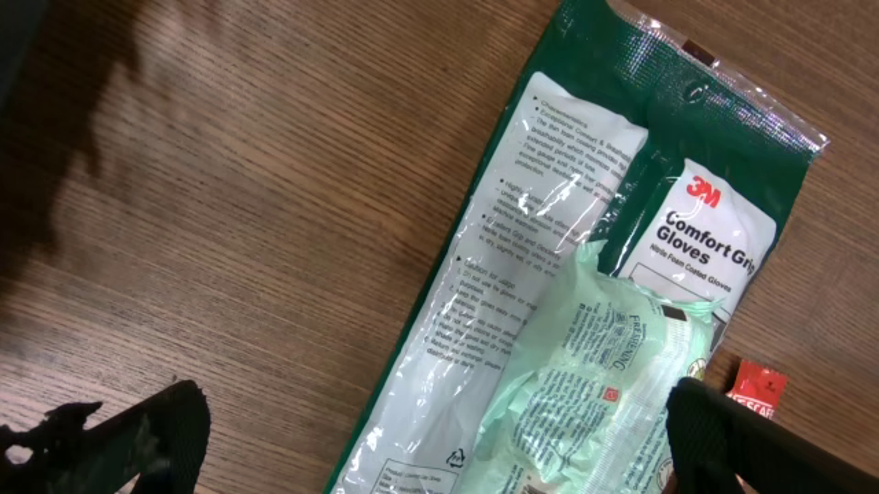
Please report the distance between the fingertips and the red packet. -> About 7.2 inches.
